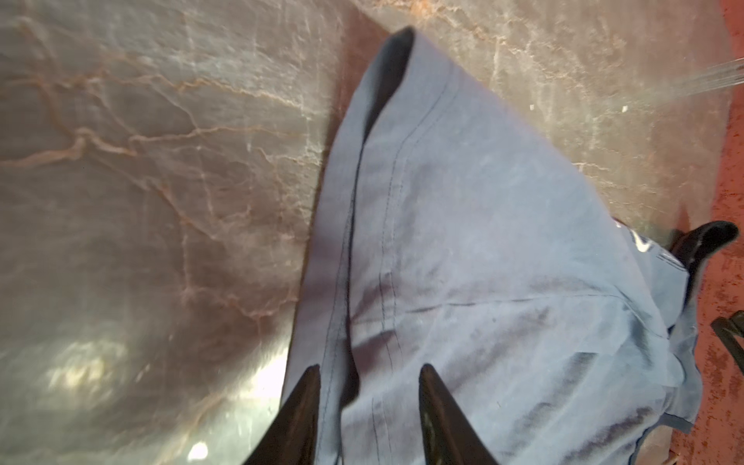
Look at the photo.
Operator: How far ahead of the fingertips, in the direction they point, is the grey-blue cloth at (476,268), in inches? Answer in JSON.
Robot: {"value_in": 2.4}
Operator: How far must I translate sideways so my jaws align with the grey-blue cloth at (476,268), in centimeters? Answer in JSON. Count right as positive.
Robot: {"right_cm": 6.2}
